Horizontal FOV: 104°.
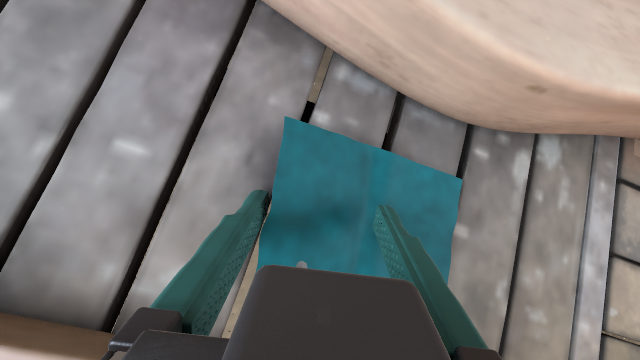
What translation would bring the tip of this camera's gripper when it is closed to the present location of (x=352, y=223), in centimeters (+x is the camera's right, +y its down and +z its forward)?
(2.1, 1.1, 0.8)

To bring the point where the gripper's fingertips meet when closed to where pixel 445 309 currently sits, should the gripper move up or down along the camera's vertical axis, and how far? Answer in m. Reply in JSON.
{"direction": "down", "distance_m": 0.024}

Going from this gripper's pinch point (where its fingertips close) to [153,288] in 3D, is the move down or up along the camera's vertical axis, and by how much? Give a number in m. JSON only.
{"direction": "down", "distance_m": 0.046}

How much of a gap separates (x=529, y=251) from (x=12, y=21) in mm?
400

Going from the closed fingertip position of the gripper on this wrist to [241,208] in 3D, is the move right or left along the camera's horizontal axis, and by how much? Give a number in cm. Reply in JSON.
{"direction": "left", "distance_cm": 4.3}

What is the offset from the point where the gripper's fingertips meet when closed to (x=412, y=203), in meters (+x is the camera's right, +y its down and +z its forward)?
(0.070, -0.001, 0.026)

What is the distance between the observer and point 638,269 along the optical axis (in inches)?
9.22

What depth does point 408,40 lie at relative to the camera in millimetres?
154

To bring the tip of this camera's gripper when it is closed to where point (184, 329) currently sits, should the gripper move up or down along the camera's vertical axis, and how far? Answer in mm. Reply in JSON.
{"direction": "down", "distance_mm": 22}

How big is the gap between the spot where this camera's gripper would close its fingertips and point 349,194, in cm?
2.2

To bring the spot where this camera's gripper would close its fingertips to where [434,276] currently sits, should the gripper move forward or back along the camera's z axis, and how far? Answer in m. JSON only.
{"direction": "back", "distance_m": 0.066}

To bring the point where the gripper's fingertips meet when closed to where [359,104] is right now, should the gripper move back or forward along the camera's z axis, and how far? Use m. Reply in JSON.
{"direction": "forward", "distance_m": 0.029}

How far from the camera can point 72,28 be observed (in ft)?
0.529

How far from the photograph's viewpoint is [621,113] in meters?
0.180

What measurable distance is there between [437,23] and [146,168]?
0.191 metres

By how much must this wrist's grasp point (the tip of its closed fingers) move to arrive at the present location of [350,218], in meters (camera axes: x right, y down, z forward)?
(0.020, 0.007, 0.007)

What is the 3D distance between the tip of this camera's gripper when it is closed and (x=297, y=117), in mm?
69

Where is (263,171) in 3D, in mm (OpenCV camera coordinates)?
(-39, -6, 175)

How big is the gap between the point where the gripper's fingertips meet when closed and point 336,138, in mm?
48

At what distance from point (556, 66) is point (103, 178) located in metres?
0.272
